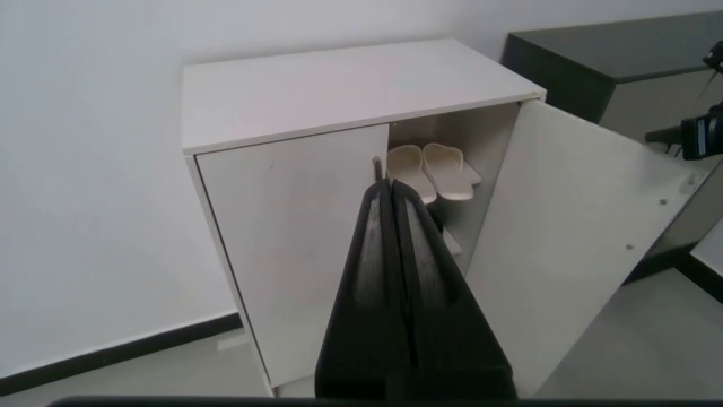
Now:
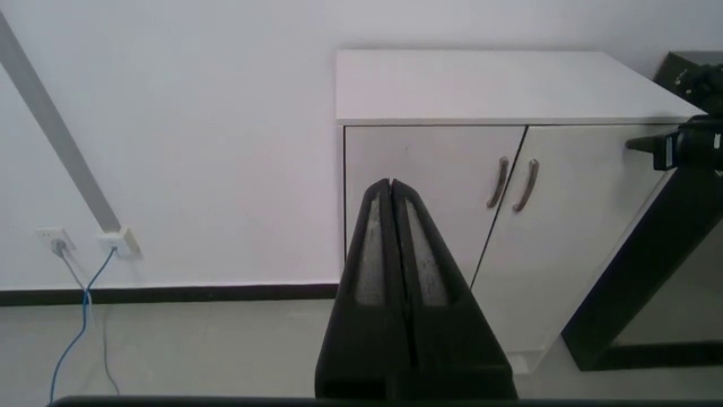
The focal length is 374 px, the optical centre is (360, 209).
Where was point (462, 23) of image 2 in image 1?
[316, 23]
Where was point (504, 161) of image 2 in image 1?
[376, 160]
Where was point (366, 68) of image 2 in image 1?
[218, 83]
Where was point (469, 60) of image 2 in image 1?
[329, 61]
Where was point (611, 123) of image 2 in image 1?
[468, 109]
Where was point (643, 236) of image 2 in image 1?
hidden
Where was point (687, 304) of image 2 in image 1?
hidden
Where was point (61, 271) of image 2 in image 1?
out of view
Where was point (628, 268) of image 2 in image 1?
hidden
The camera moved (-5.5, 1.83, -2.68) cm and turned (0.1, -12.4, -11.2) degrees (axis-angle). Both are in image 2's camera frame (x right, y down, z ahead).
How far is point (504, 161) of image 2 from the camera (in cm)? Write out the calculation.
Match in image 1: (376, 160)
Lens distortion: small
Without the rotation = (376, 160) rotated by (-0.1, 12.4, 11.2) degrees = (468, 171)
Shift in x = 468 − 504 = -36 px
Pixels from centre = 468 − 360 = 108 px
Depth = (focal length × move right − pixels from centre × move ahead) ÷ shift = (374 × (-5.5) − 108 × (-2.68)) ÷ (-36) = (-2057 − (-289.44)) ÷ (-36) = -1767.56 ÷ (-36) = 49.1 cm
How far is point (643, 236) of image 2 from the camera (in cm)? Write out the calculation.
Match in image 1: hidden, so can't triangulate
Estimated depth ≈ 74.2 cm
